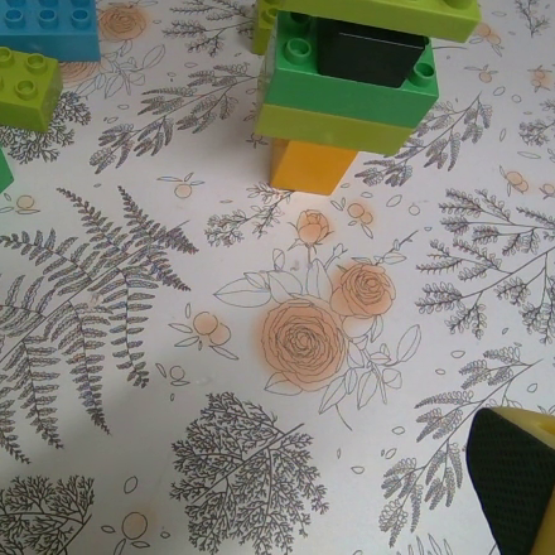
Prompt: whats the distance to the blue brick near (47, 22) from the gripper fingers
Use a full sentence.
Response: The distance separating the blue brick near (47, 22) from the fingertips is 22.7 centimeters.

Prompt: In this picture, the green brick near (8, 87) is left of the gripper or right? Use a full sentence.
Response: To grasp the green brick near (8, 87), the jaws have to slide left.

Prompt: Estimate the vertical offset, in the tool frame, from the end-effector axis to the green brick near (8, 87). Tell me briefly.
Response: Go 4.2 centimeters up.

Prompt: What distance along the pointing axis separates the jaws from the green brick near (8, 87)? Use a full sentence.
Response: Moving straight along its axis, the tool tip reaches the level of the green brick near (8, 87) after 17.0 centimeters.

